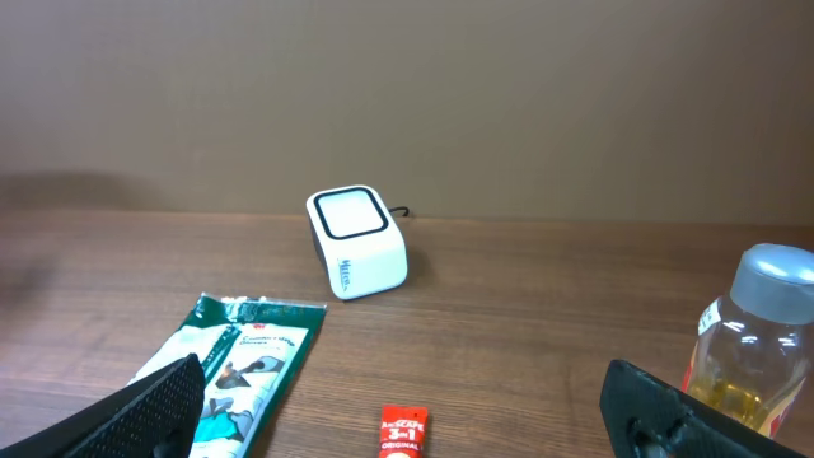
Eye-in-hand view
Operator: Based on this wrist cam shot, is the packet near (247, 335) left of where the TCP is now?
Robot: yes
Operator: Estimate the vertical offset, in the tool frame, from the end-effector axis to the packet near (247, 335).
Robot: down 0.179m
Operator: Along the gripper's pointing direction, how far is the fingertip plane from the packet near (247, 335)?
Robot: approximately 0.235m
